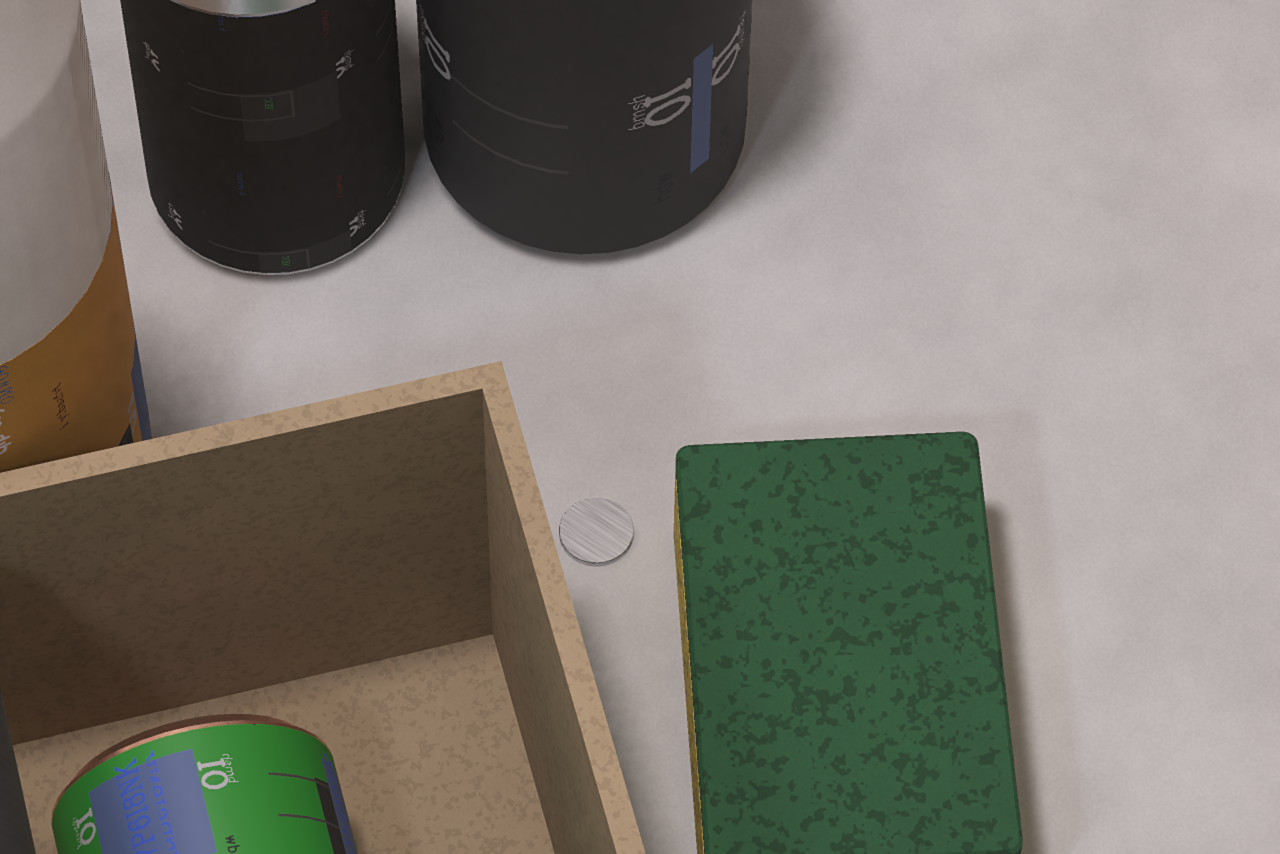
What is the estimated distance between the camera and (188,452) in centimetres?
103.0

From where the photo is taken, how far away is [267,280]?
119.3cm

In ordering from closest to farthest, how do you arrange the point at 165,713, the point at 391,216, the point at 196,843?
the point at 196,843 → the point at 165,713 → the point at 391,216

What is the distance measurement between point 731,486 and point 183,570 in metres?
0.135

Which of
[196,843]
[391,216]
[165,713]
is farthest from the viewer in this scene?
[391,216]

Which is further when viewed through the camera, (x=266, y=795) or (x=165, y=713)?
(x=165, y=713)

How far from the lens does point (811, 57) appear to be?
1.229 metres

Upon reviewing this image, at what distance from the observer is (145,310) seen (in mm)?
1188

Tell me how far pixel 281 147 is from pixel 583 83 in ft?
0.250

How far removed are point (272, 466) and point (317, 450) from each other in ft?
0.035

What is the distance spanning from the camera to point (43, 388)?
1.018m

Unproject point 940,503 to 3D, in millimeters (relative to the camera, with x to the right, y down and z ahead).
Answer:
(71, 18, 1116)

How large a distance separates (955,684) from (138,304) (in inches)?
9.46

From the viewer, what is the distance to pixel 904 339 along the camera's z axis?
3.890ft

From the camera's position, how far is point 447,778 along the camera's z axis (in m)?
1.120

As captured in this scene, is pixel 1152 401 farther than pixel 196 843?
Yes

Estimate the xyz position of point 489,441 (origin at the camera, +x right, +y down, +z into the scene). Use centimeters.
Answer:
(-3.4, 0.3, 104.8)

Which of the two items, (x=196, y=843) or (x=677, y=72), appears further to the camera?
(x=677, y=72)

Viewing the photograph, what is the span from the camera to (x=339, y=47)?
1.116 meters

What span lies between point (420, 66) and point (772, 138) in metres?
0.098

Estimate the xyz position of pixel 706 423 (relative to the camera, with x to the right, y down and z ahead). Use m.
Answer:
(0.017, -0.001, 1.173)

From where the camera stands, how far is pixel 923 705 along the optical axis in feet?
3.572
